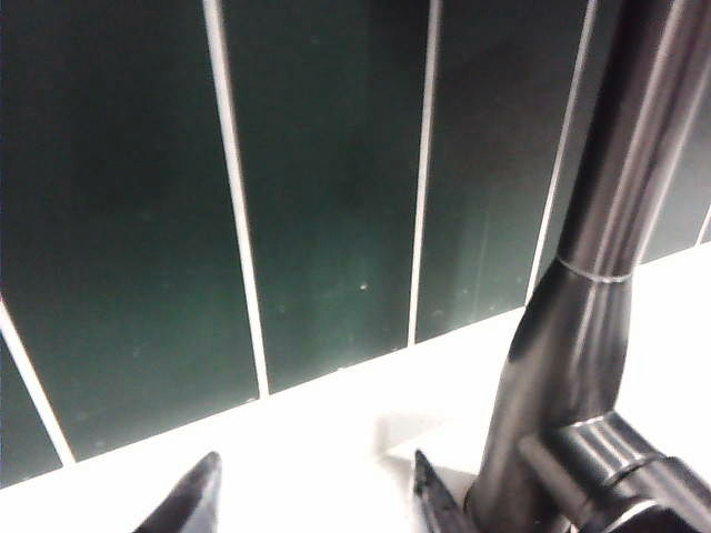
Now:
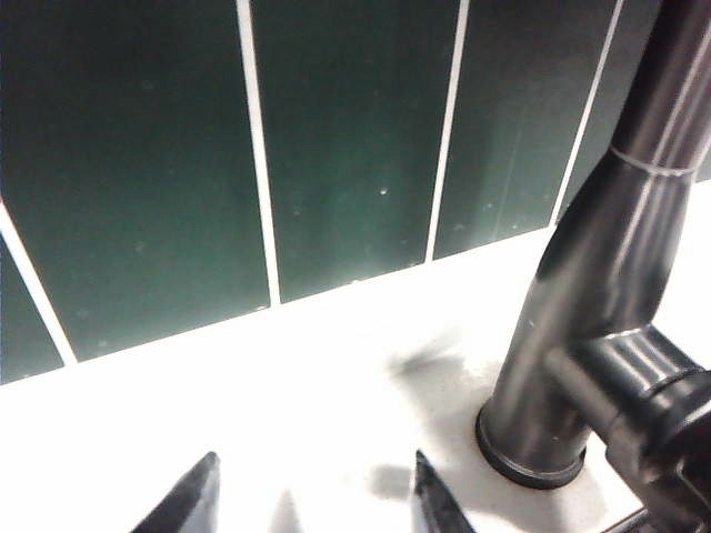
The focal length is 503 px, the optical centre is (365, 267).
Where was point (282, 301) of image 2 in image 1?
[271, 392]
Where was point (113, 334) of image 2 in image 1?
[109, 435]
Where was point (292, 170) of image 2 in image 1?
[277, 275]
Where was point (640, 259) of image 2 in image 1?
[594, 355]
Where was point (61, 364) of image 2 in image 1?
[60, 465]
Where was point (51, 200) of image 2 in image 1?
[56, 318]
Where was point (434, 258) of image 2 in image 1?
[416, 341]
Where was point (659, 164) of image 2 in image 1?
[600, 273]
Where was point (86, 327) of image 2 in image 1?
[84, 429]
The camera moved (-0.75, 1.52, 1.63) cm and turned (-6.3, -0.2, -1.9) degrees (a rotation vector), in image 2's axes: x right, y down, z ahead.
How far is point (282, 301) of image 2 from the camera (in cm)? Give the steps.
Same point in image 1: (271, 392)
Lens distortion: small
Without the rotation = (271, 392) rotated by (6.3, 0.2, 1.9) degrees = (272, 332)
Disparity in y = 332 − 301 = 31 px
Pixels from centre = 332 − 267 = 65 px
Depth = (focal length × move down − pixels from centre × move ahead) ÷ disparity = (503 × 1.52 − 65 × 1.63) ÷ 31 = (764.56 − 105.95) ÷ 31 = 658.61 ÷ 31 = 21.2 cm
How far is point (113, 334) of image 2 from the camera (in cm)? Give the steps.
Same point in image 1: (109, 435)
Lens distortion: small
Without the rotation = (109, 435) rotated by (6.3, 0.2, 1.9) degrees = (114, 367)
Disparity in y = 367 − 334 = 33 px
Pixels from centre = 367 − 267 = 100 px
Depth = (focal length × move down − pixels from centre × move ahead) ÷ disparity = (503 × 1.52 − 100 × 1.63) ÷ 33 = (764.56 − 163) ÷ 33 = 601.56 ÷ 33 = 18.2 cm
